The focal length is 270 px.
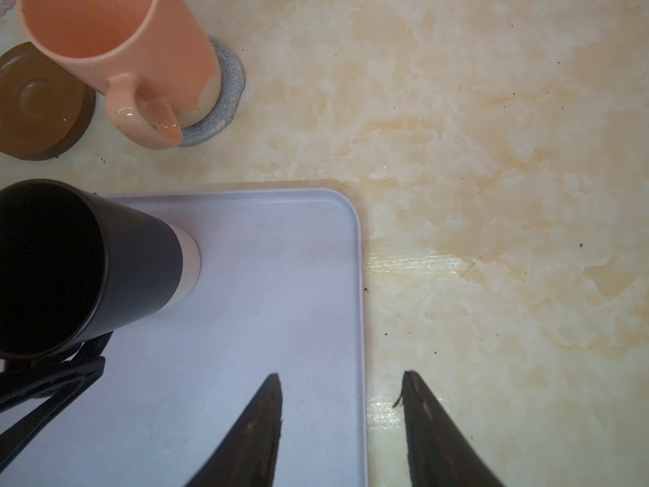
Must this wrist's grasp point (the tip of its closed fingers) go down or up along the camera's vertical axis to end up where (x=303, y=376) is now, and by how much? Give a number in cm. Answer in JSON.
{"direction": "down", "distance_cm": 5.6}

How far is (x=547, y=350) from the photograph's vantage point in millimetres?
214

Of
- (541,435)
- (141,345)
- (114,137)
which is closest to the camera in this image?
(541,435)

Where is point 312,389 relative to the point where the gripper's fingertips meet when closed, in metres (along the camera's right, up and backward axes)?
(-0.014, -0.066, -0.136)

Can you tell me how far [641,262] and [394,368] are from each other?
8.61 inches

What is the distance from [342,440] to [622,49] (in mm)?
400

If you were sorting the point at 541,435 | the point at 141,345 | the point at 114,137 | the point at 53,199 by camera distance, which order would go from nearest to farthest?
the point at 53,199
the point at 541,435
the point at 141,345
the point at 114,137

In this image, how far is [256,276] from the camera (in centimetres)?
24.4

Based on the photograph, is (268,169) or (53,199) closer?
(53,199)

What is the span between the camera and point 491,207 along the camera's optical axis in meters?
0.23

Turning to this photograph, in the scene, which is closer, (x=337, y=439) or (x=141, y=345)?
(x=337, y=439)

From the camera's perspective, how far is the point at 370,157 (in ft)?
0.79

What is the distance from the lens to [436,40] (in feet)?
0.79

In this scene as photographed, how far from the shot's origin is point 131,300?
0.18 metres

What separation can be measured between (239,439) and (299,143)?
224 millimetres

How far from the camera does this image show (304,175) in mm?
248

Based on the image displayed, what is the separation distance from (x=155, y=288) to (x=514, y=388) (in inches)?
11.07

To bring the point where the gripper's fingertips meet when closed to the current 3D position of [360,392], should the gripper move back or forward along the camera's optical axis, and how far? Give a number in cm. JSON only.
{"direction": "forward", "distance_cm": 12.9}

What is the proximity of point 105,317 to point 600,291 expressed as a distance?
352mm

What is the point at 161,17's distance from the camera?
167 mm

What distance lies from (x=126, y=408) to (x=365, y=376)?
0.677ft

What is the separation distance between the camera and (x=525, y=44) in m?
0.23

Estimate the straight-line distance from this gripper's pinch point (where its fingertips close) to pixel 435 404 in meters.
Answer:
0.03

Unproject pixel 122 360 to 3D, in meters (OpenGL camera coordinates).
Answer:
(-0.176, -0.095, -0.254)

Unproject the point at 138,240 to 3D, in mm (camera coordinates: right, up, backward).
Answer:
(-115, 2, -177)

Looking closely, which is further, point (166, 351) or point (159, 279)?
point (166, 351)

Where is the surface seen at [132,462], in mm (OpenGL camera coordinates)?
(-159, -171, -246)
